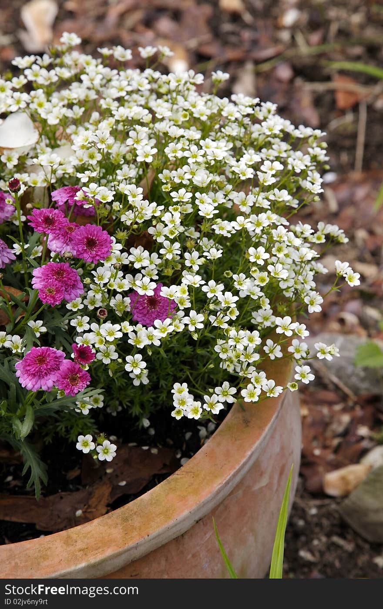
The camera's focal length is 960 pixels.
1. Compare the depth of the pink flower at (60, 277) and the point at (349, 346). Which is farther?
The point at (349, 346) is more distant.
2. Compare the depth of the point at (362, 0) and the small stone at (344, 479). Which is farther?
The point at (362, 0) is more distant.
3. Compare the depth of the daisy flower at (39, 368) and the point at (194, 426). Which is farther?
The point at (194, 426) is more distant.
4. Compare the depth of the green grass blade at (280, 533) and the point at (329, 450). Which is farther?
The point at (329, 450) is more distant.
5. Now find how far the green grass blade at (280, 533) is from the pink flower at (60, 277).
Roughly 255 millimeters in a straight line.
